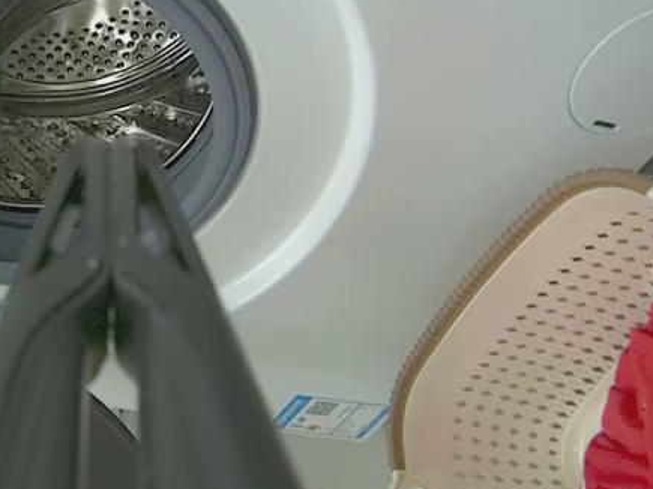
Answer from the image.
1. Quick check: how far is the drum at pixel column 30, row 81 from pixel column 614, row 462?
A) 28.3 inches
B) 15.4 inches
A
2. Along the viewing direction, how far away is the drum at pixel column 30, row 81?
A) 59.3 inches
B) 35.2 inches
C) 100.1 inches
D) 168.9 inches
B
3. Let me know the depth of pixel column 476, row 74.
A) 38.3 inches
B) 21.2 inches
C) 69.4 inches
B
